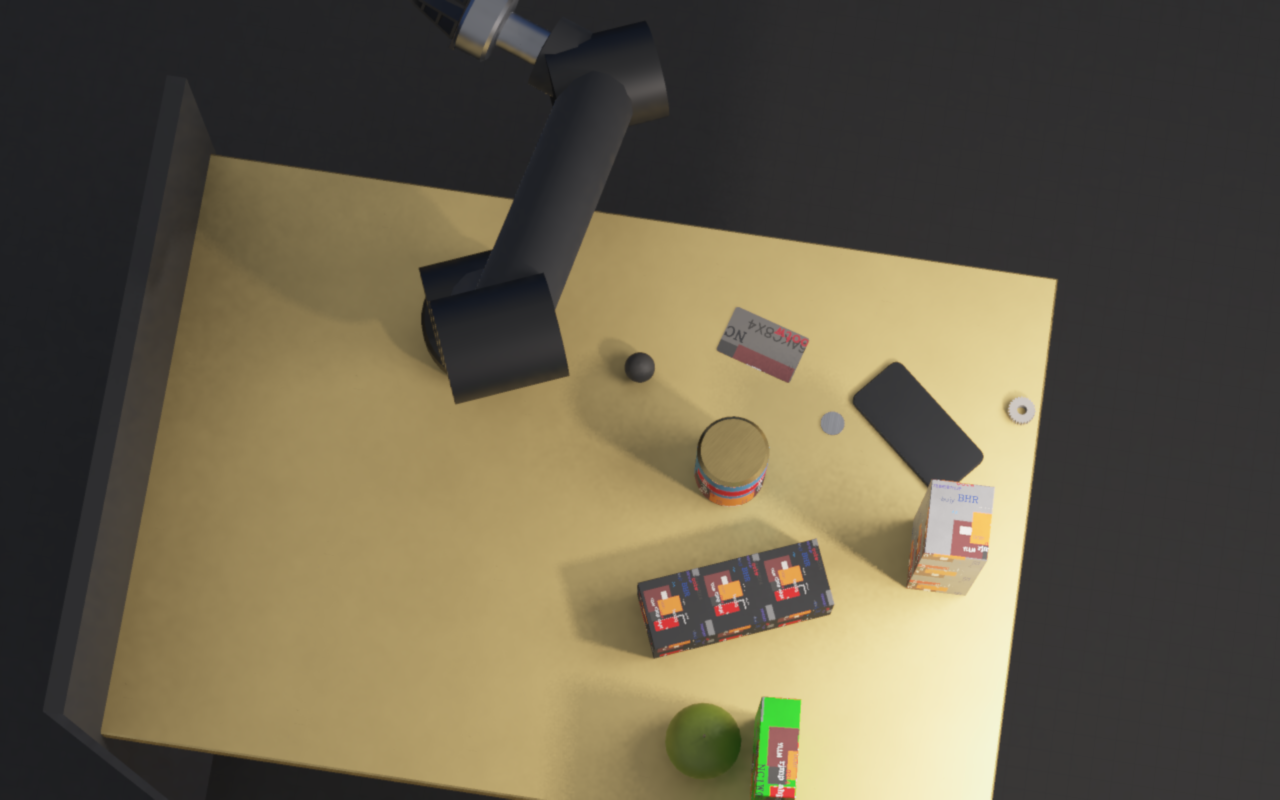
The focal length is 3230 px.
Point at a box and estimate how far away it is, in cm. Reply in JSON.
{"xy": [775, 749], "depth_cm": 316.4}
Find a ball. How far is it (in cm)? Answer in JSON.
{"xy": [639, 367], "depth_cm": 338.2}
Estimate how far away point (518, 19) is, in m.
3.375
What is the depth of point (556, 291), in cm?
313.6
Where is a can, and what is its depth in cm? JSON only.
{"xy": [731, 461], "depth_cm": 328.0}
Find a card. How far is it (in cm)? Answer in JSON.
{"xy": [762, 344], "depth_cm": 342.1}
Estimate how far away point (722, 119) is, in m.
4.360
